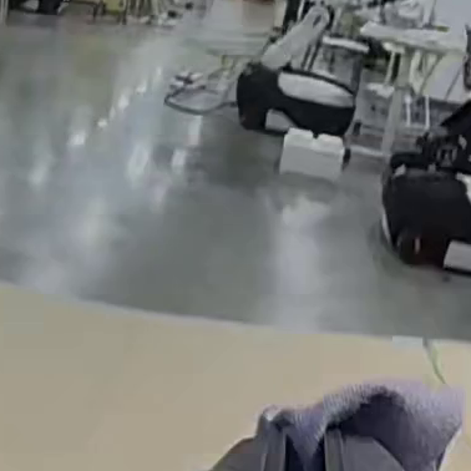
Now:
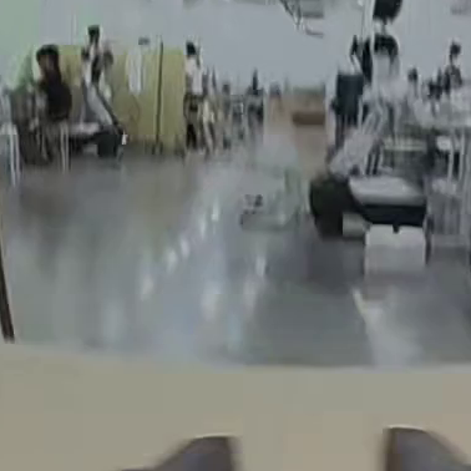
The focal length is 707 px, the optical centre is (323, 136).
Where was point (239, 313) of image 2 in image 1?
[143, 204]
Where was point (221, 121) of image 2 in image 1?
out of view
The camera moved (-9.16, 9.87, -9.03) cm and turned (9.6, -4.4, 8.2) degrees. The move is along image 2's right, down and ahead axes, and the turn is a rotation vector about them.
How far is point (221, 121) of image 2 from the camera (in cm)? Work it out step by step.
In image 1: out of view, so can't triangulate
Depth by eye ≈ 743.0 cm
